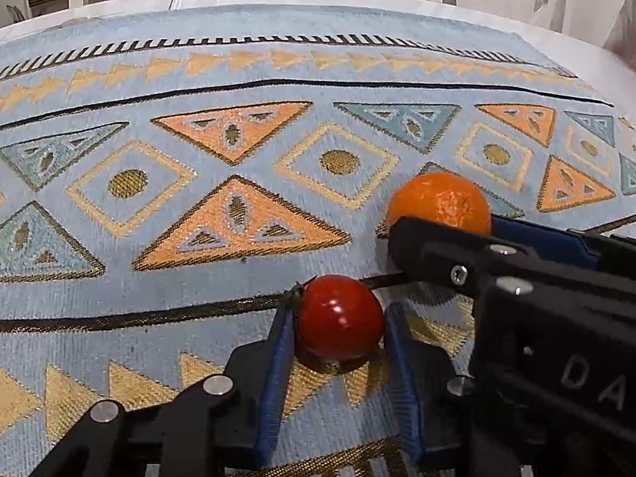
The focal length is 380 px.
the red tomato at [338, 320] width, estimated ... 0.027 m
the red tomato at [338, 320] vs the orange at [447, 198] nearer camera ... the red tomato
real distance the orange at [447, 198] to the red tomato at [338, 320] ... 0.058 m
